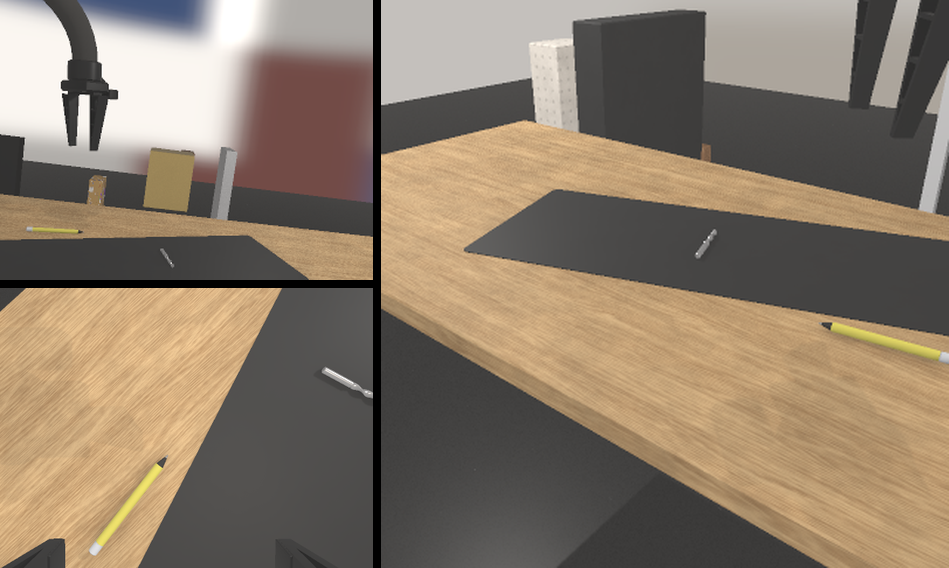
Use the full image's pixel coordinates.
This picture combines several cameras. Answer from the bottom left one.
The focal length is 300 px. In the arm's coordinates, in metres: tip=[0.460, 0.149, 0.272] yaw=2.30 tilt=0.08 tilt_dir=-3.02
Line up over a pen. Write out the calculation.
Pen: at (127, 507)
Going straight down, the gripper lands at: (161, 478)
Offset right in the picture: about -0.036 m
Offset up in the picture: about -0.028 m
Picture right, in the arm's axes = (cos(yaw), sin(yaw)) = (cos(2.30), sin(2.30)) = (-0.666, 0.746)
Picture up, in the arm's axes = (-sin(yaw), cos(yaw)) = (-0.746, -0.666)
Move = offset right * picture right + offset up * picture up = -0.036 * (-0.666, 0.746) + (-0.028) * (-0.746, -0.666) = (0.045, -0.008) m
Target = tip + move = (0.460, 0.149) + (0.045, -0.008) = (0.505, 0.141) m
Distance to move = sqrt(0.045^2 + (-0.008)^2) = 0.046 m
Lined up before moving (within 0.02 m)? 0.046 >= 0.02, so no
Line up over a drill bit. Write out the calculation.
Drill bit: at (353, 385)
Going straight down, the gripper lands at: (161, 478)
Offset right in the picture: about 0.212 m
Offset up in the picture: about 0.103 m
Picture right, in the arm's axes = (cos(yaw), sin(yaw)) = (cos(2.30), sin(2.30)) = (-0.666, 0.746)
Picture up, in the arm's axes = (-sin(yaw), cos(yaw)) = (-0.746, -0.666)
Move = offset right * picture right + offset up * picture up = 0.212 * (-0.666, 0.746) + 0.103 * (-0.746, -0.666) = (-0.218, 0.090) m
Target = tip + move = (0.460, 0.149) + (-0.218, 0.090) = (0.242, 0.239) m
Distance to move = sqrt((-0.218)^2 + 0.090^2) = 0.236 m
Lined up before moving (within 0.02 m)? 0.236 >= 0.02, so no
